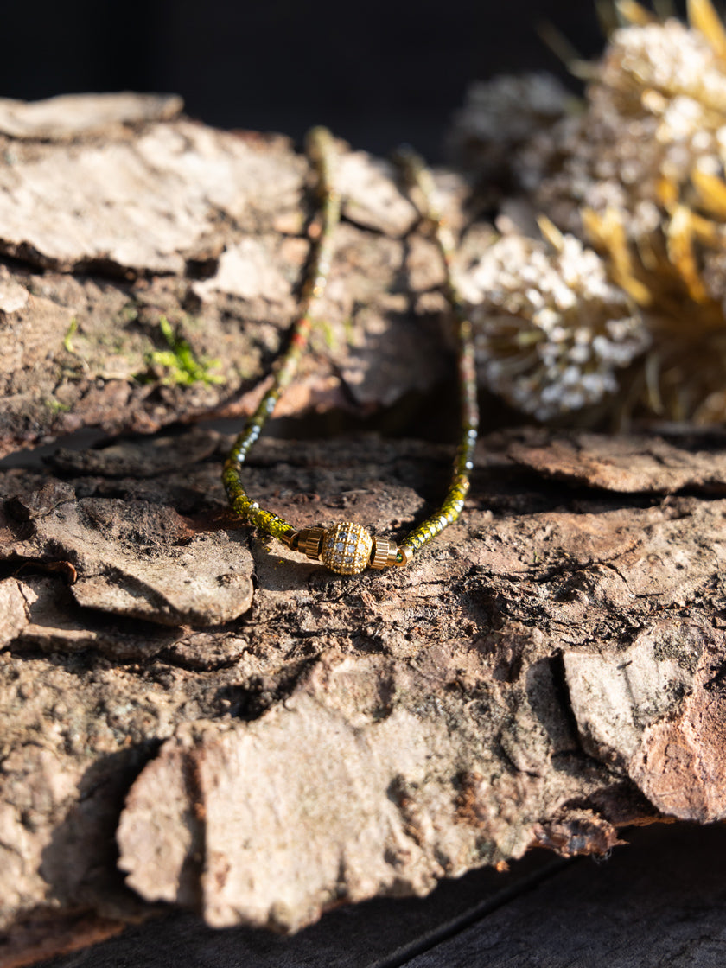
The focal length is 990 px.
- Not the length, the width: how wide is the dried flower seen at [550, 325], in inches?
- 2.3 in.
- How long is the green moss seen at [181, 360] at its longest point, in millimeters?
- 22 mm.
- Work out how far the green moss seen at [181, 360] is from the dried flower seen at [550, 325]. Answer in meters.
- 0.111 m.
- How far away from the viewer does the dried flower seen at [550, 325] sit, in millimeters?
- 301 mm.
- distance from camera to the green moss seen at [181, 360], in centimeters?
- 28.2 cm.
